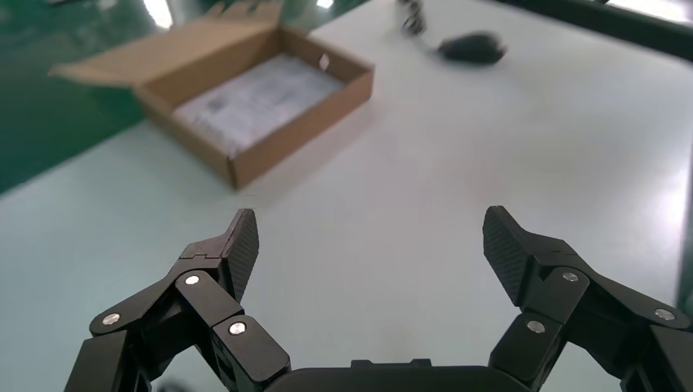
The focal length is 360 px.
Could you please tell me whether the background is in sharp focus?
No, it's blurry.
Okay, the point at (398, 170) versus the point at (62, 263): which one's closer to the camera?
the point at (62, 263)
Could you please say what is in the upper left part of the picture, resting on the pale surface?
It is an open cardboard box.
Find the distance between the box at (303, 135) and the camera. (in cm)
roughly 46.5 centimeters
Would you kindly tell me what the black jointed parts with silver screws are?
They are the fingers of a gripper.
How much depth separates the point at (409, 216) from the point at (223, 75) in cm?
roughly 14.0 centimeters
